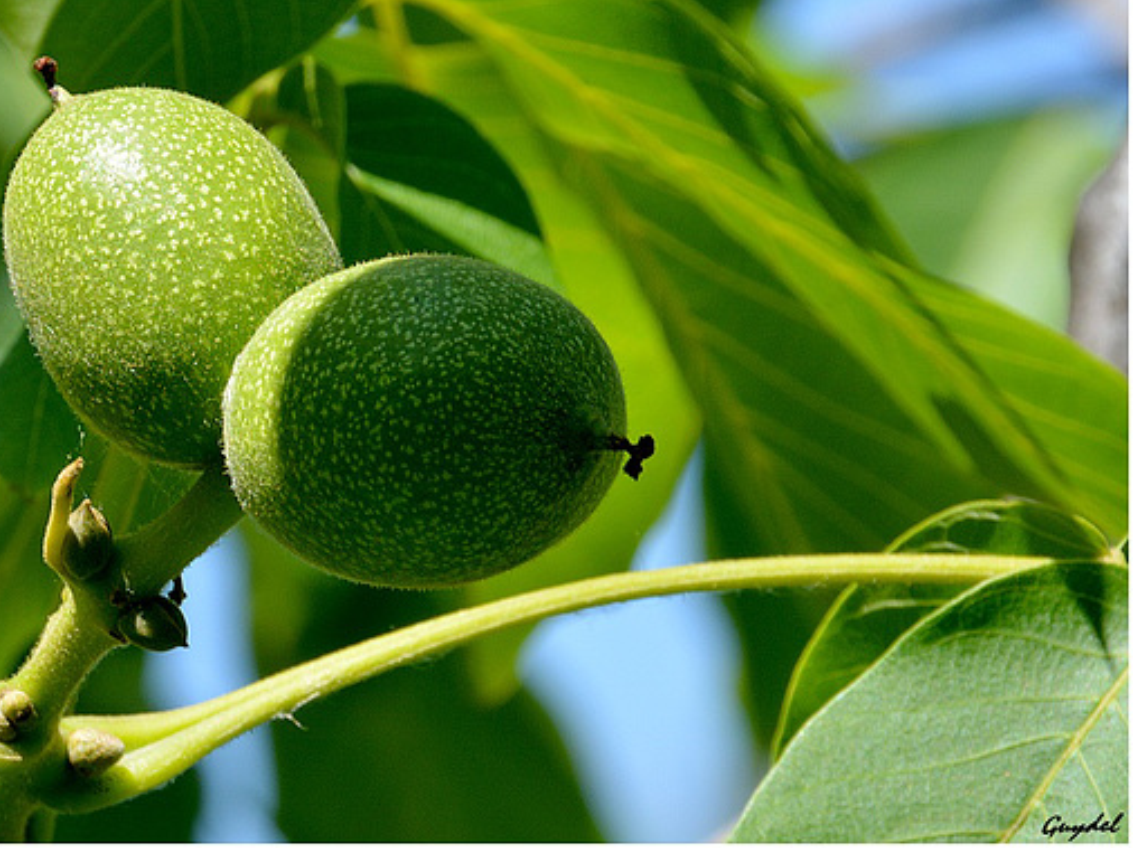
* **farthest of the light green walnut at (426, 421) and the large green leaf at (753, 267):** The large green leaf.
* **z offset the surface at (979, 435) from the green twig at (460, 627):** 6.9 centimetres.
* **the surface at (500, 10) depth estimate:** 34.2 centimetres.
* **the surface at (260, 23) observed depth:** 30.3 centimetres.
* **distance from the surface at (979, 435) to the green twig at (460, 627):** 10.2 centimetres.
